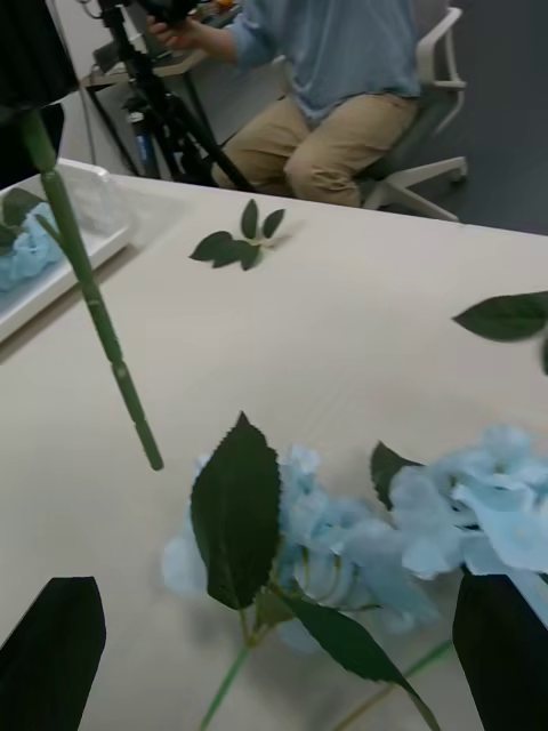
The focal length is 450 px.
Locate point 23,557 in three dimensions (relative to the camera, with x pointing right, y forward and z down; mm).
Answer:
(-225, 407, 175)

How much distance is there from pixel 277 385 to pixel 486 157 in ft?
5.997

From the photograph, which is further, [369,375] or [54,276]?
[54,276]

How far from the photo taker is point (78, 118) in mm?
2164

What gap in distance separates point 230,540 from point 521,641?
0.200 m

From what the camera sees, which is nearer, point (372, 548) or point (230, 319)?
point (372, 548)

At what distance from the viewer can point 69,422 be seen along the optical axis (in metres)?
0.508

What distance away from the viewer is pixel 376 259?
0.515 meters

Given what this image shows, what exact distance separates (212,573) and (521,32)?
3219 mm

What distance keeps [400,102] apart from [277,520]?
1370 mm

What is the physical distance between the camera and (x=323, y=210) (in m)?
0.620

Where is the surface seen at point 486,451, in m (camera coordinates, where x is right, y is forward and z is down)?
(0.118, 0.240, 0.046)

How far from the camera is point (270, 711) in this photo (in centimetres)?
27.3

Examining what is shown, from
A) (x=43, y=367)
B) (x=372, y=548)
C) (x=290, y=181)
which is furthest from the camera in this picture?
(x=290, y=181)

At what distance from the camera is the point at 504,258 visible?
44.9 centimetres

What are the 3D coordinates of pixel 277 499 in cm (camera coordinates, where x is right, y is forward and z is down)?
(0.5, 24.8, 7.3)

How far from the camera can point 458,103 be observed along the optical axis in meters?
1.430

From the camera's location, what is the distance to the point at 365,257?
52.3 cm

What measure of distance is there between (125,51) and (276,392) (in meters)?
0.958

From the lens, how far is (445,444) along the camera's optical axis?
0.346 m

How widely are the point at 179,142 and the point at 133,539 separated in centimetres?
109.0

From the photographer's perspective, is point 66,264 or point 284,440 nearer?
point 284,440

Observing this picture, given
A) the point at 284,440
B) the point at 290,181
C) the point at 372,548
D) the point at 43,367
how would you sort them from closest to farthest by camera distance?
the point at 372,548
the point at 284,440
the point at 43,367
the point at 290,181
